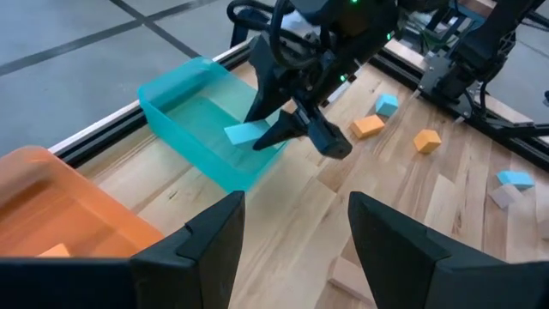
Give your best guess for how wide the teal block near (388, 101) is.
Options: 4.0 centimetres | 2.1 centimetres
4.0 centimetres
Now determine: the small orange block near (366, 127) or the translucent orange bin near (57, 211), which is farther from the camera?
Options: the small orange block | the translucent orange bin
the small orange block
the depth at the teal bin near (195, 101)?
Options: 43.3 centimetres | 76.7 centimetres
43.3 centimetres
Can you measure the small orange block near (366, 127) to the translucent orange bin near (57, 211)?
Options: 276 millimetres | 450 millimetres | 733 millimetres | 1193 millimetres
450 millimetres
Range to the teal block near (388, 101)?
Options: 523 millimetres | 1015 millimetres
523 millimetres
